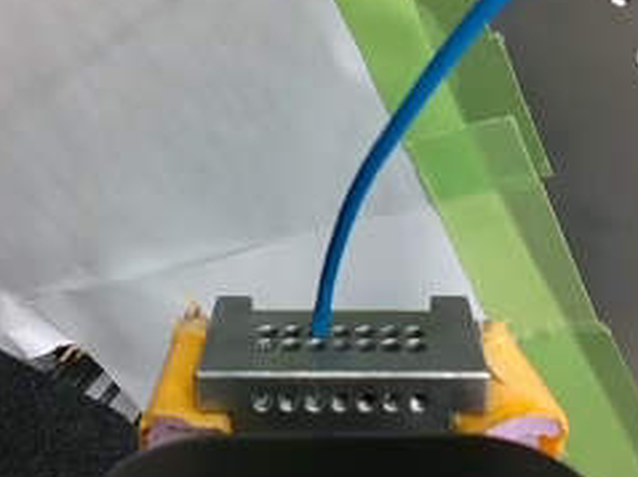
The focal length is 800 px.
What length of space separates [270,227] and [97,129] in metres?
0.084

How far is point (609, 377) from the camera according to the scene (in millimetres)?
306

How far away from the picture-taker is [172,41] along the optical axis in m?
0.287

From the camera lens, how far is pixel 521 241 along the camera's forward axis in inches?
11.05

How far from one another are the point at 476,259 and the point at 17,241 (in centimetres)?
24.4

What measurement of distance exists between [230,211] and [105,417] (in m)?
0.221

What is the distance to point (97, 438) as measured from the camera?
19.09 inches

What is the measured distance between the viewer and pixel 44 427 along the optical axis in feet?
1.554

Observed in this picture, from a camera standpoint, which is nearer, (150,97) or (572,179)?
(572,179)

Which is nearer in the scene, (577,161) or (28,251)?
(577,161)

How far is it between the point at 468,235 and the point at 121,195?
16.1 cm

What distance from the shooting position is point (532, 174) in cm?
26.3

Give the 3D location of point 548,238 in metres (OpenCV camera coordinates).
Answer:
(0.079, 0.000, 0.276)

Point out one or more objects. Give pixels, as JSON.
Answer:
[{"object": "cable", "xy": [399, 123]}]

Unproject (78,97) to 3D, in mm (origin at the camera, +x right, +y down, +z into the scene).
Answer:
(-97, -57, 327)

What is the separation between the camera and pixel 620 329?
29.0 cm

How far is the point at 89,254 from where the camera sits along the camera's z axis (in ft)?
1.315

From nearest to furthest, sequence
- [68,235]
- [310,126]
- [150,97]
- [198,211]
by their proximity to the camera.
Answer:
[310,126] < [150,97] < [198,211] < [68,235]
